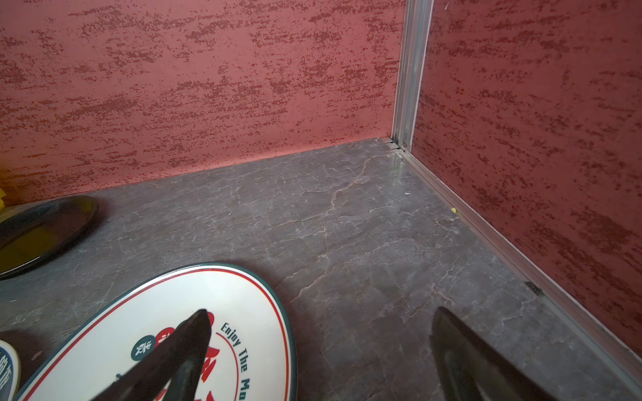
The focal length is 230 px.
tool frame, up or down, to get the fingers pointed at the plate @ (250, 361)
down
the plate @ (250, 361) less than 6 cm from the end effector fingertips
no
